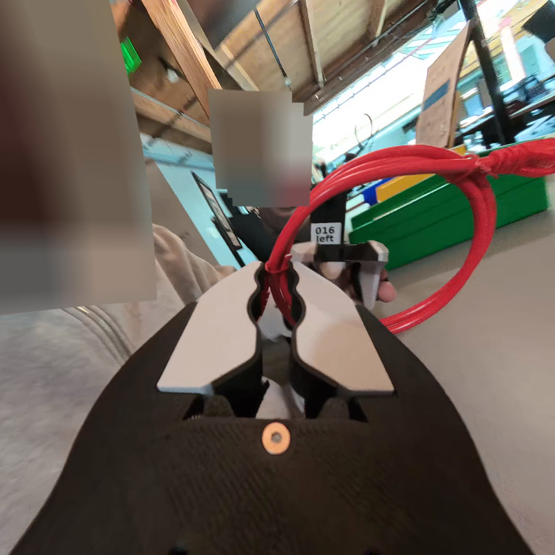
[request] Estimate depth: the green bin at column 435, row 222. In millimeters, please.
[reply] 385 mm
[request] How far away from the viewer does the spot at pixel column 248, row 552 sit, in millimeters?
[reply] 37 mm
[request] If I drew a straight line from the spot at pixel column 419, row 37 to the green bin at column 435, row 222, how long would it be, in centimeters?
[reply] 694.6 cm
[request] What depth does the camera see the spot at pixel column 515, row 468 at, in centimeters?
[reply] 12.6 cm
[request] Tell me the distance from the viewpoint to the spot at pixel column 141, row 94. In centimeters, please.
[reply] 327.1 cm
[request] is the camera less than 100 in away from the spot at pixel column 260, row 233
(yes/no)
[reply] Yes
